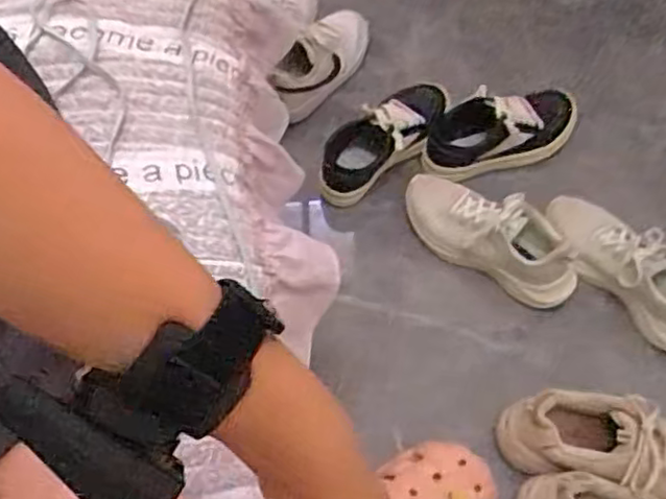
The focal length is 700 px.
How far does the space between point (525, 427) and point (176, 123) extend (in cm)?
49.9

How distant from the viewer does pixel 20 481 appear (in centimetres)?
34.3

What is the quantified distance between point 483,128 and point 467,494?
0.527 meters

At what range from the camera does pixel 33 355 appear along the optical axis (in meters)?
0.246

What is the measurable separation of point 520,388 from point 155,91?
560mm

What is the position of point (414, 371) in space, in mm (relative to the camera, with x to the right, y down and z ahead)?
(102, 152, 877)

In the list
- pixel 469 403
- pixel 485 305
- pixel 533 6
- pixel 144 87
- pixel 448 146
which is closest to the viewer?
pixel 144 87

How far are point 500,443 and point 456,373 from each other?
0.107 meters

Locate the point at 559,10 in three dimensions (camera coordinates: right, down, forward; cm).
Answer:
(43.1, -45.5, 134.0)

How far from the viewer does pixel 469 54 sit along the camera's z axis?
1.242 m

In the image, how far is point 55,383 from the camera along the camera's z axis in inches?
9.76

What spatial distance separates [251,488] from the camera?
1.331 ft

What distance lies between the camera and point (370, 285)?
953mm

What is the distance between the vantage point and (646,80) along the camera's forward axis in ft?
4.104

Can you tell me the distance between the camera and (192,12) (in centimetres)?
58.5

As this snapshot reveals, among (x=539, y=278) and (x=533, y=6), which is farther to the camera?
(x=533, y=6)

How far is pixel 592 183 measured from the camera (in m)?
1.136

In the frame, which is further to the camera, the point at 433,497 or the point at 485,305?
the point at 485,305

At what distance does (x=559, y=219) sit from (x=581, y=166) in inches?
8.27

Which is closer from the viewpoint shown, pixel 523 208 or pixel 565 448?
pixel 565 448

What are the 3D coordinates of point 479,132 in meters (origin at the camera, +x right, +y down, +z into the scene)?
(0.217, -0.173, 1.038)

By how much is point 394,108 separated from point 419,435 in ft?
1.587

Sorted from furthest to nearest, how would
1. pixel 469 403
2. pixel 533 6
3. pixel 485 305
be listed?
pixel 533 6, pixel 485 305, pixel 469 403
